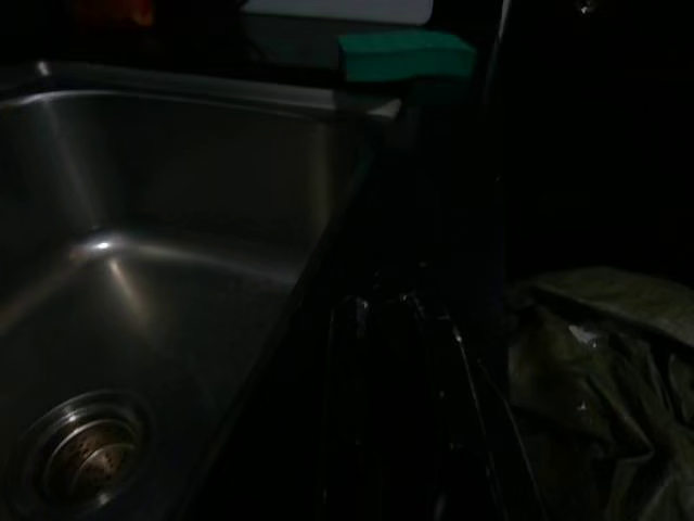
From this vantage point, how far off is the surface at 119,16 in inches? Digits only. 19
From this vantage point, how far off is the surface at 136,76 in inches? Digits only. 16
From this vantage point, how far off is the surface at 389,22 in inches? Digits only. 20
